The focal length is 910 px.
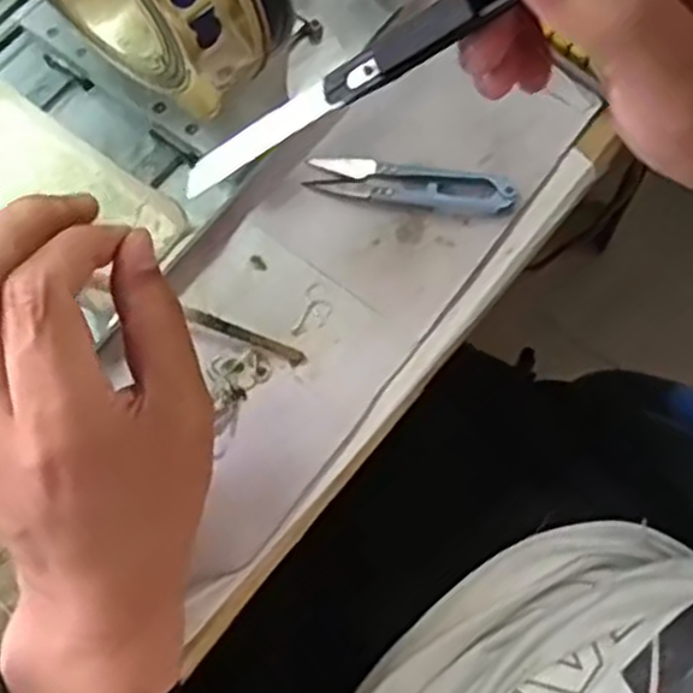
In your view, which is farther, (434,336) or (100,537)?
(434,336)

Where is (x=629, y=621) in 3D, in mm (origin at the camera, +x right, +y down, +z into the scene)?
(130, 124, 432)

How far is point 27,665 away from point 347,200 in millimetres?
239

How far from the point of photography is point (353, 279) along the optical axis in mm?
430

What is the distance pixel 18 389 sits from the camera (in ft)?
0.925

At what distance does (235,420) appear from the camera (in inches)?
16.17

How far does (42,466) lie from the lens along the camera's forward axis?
0.284m

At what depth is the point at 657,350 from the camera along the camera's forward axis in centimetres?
108.0

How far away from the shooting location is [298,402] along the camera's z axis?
0.416 meters

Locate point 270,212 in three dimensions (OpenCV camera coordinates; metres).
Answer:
(-0.038, -0.067, 0.441)

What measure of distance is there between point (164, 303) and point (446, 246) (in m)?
0.165

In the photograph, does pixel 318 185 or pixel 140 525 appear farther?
pixel 318 185

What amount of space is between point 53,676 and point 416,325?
206 mm

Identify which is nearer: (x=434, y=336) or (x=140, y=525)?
(x=140, y=525)

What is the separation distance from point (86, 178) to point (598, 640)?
0.315 m

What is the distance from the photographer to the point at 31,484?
0.961ft

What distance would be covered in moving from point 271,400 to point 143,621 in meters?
0.118

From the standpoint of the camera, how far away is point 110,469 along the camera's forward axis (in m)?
0.292

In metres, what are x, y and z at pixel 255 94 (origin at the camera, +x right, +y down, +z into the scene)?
(-0.042, -0.117, 0.409)

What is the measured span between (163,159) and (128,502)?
0.612ft

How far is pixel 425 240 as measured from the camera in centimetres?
43.7
